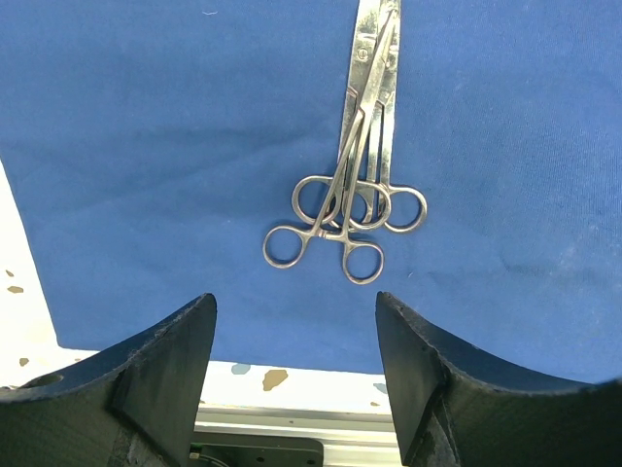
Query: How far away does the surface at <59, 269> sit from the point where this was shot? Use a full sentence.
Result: The estimated depth of the surface at <59, 269> from the camera is 23 cm.
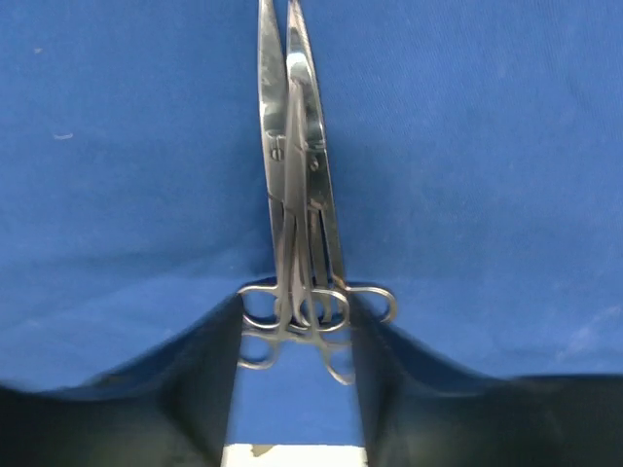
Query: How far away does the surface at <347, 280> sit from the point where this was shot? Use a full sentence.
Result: The estimated depth of the surface at <347, 280> from the camera is 16 cm.
